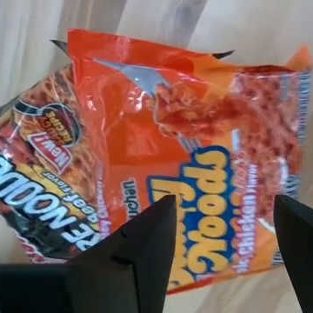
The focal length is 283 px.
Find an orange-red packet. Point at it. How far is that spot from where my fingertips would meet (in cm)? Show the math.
Where the fingertips would meet: at (225, 209), depth ~ 11.0 cm
Orange-red packet: at (196, 149), depth ~ 13.8 cm
Ahead = object depth - fingertip depth = 13.8 - 11.0 = 2.8 cm
Right of the fingertips ~ -1.1 cm
Down from the fingertips ~ -2.4 cm
Total distance = sqrt(ahead**2 + right**2 + down**2) = sqrt(2.8**2 + (-1.1)**2 + (-2.4)**2) = 3.8 cm
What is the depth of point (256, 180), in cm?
14.7
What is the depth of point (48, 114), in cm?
15.1
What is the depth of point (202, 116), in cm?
13.5
